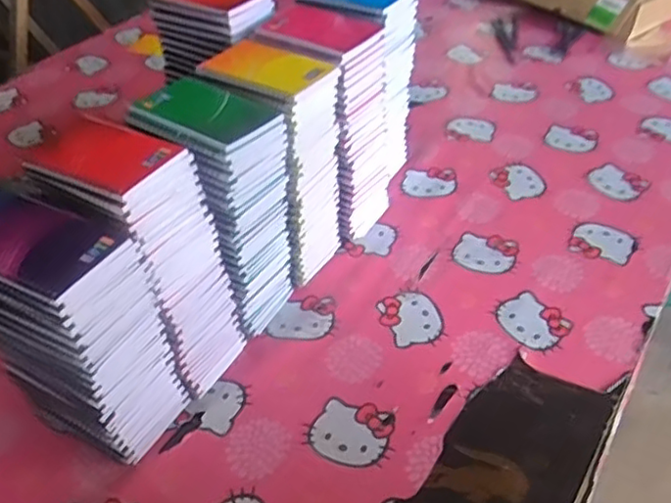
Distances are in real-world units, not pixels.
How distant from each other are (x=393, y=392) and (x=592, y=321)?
0.258 metres

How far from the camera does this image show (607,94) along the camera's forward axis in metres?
1.208

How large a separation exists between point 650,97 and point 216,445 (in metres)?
1.023

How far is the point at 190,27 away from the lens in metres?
0.824

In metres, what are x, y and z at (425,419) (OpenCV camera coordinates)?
(0.093, 0.173, 0.682)

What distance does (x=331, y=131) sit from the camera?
2.523ft

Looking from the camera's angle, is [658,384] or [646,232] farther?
[658,384]

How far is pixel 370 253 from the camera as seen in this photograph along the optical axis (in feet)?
2.913

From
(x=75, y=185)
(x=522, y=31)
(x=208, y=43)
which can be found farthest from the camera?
(x=522, y=31)

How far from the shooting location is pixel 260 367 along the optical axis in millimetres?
743

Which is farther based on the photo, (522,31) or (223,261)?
(522,31)

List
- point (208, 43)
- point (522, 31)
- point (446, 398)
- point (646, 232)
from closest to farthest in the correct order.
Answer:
1. point (446, 398)
2. point (208, 43)
3. point (646, 232)
4. point (522, 31)

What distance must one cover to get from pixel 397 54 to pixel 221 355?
0.431 meters

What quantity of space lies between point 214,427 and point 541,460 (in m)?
0.331

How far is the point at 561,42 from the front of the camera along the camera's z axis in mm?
1352

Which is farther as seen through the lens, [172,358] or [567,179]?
[567,179]

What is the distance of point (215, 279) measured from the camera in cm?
69.0

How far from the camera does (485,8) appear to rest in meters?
1.523

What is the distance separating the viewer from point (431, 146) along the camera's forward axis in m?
1.063

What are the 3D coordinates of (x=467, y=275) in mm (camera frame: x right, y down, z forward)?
(171, 31, 854)

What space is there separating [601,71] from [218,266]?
93.8 cm

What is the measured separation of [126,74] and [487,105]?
0.724m

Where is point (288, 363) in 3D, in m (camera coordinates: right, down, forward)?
(-0.053, 0.127, 0.747)
